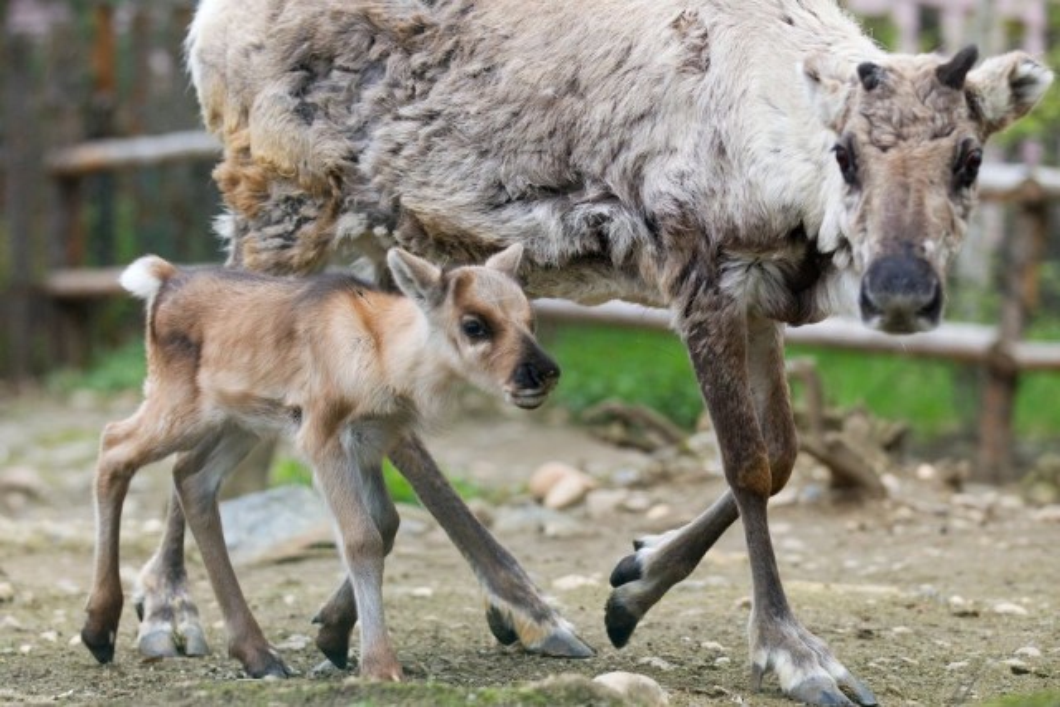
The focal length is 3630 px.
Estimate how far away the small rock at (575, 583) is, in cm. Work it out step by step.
Endpoints: (551, 585), (597, 578)
Physical size: about 19.4 cm
Apparent size = sqrt((597 - 551)^2 + (585 - 578)^2) = 47 px
Depth = focal length * physical size / apparent size = 3630 * 19.4 / 47 = 1498.3 cm
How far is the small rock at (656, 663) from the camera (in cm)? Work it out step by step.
Endpoints: (638, 658), (674, 668)
Physical size: about 12.3 cm
Apparent size = sqrt((674 - 638)^2 + (668 - 658)^2) = 37 px
Depth = focal length * physical size / apparent size = 3630 * 12.3 / 37 = 1206.7 cm
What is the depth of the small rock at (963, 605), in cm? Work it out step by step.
Endpoints: (949, 607), (979, 608)
Physical size: about 11.8 cm
Apparent size = sqrt((979 - 949)^2 + (608 - 607)^2) = 30 px
Depth = focal length * physical size / apparent size = 3630 * 11.8 / 30 = 1427.8 cm
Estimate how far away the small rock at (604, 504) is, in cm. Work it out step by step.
Endpoints: (584, 506), (628, 495)
Physical size: about 23.6 cm
Apparent size = sqrt((628 - 584)^2 + (506 - 495)^2) = 45 px
Depth = focal length * physical size / apparent size = 3630 * 23.6 / 45 = 1903.7 cm
